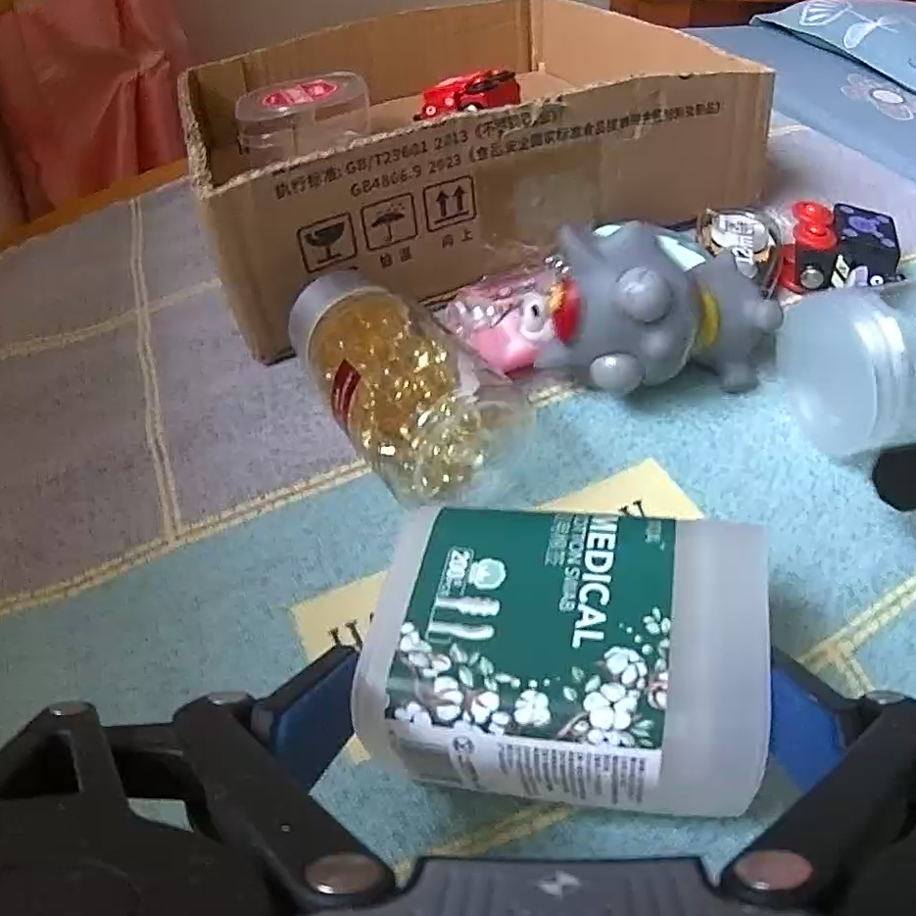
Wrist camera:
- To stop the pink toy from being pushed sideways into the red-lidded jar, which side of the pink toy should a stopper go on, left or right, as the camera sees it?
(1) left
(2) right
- (1)
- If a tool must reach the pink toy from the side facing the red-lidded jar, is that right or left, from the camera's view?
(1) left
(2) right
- (1)
